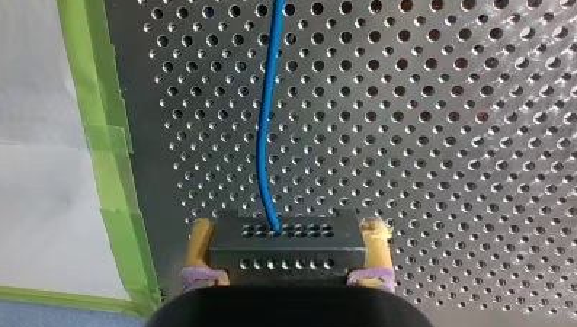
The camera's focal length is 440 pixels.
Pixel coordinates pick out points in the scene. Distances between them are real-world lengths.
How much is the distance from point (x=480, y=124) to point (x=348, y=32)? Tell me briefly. The estimated distance from point (x=348, y=32) to point (x=480, y=124) is 12.0 cm.
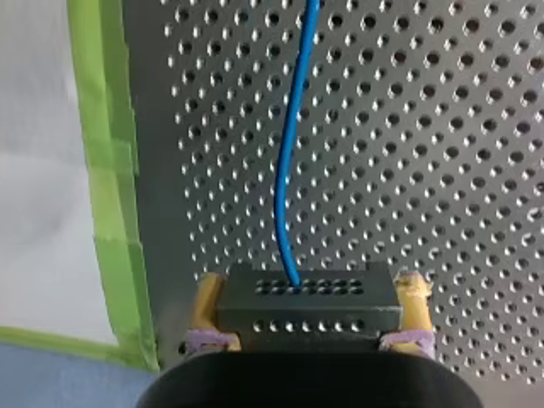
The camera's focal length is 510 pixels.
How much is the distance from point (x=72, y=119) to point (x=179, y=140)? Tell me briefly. The estimated distance from point (x=179, y=140) to point (x=72, y=119) is 7.8 cm.
